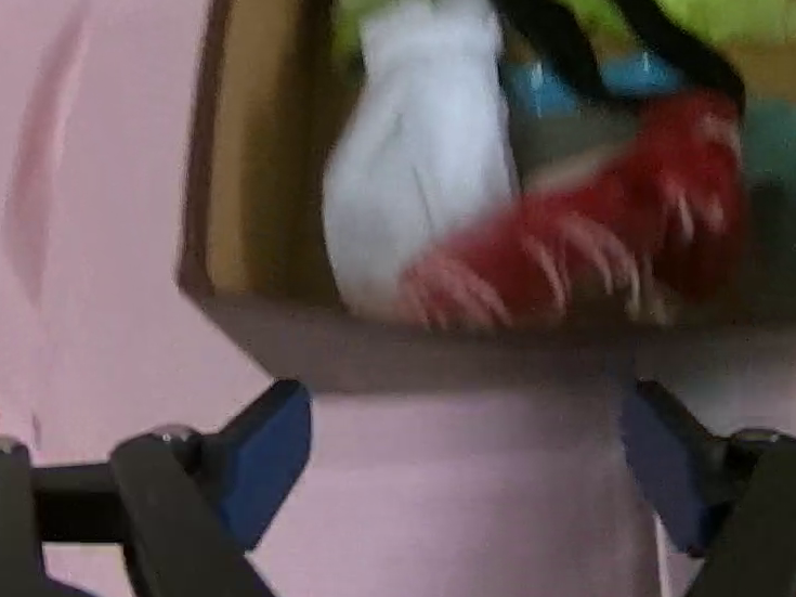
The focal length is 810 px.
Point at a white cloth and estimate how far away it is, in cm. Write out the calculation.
Location: (421, 152)
Opposite edges: (329, 159), (508, 142)
Size in the image = √((508 − 329)² + (159 − 142)²) = 180 px
Actual size ≈ 5.1 cm
Depth = focal length × actual size / size in the image = 810 × 5.1 / 180 = 22.9 cm
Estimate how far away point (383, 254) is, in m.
0.214
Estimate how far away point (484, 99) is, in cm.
23.0
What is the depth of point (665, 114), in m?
0.247
